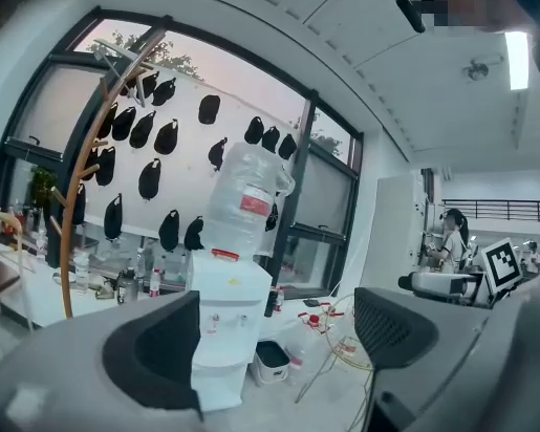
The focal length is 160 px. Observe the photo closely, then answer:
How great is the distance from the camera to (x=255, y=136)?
4.172 ft

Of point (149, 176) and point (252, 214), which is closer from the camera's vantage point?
point (252, 214)

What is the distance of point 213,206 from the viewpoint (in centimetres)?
58.2

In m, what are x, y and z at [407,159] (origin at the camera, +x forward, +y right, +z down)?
(2.254, 2.515, -1.046)

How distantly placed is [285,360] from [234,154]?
4.069 feet

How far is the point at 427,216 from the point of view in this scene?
1611mm

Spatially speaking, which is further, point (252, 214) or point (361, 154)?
point (361, 154)

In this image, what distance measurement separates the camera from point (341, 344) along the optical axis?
93.2cm

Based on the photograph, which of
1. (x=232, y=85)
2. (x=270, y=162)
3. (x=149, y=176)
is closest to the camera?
(x=270, y=162)

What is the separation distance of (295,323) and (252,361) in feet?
2.04

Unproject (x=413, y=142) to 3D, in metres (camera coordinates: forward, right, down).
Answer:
(2.020, 2.494, -1.310)

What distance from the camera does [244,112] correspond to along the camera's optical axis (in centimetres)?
122.7

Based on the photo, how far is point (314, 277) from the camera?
1737mm

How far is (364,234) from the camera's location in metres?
1.63

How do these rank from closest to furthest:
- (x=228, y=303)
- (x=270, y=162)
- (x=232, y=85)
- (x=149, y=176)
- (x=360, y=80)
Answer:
1. (x=228, y=303)
2. (x=270, y=162)
3. (x=149, y=176)
4. (x=232, y=85)
5. (x=360, y=80)

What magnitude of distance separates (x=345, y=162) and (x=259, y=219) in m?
1.77

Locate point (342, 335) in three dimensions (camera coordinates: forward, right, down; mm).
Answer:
(956, 530, 897)

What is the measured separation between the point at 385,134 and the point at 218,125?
2.23 m

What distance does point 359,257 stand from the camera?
5.266 ft

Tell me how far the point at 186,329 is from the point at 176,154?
1226mm

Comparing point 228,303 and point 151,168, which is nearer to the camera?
point 228,303

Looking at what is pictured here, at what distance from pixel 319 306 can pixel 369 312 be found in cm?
162.1

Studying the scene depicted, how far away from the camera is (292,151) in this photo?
144.1 centimetres
